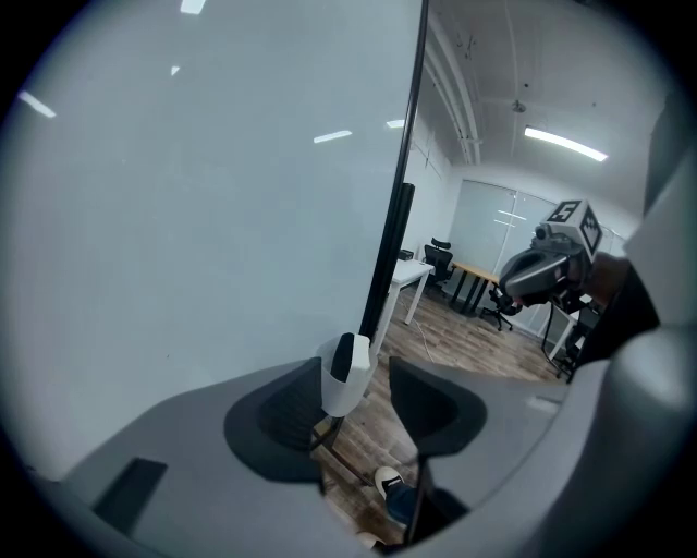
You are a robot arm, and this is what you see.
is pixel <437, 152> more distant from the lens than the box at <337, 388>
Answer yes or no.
yes

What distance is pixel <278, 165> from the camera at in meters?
0.089 m

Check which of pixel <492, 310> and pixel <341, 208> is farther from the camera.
pixel <492, 310>

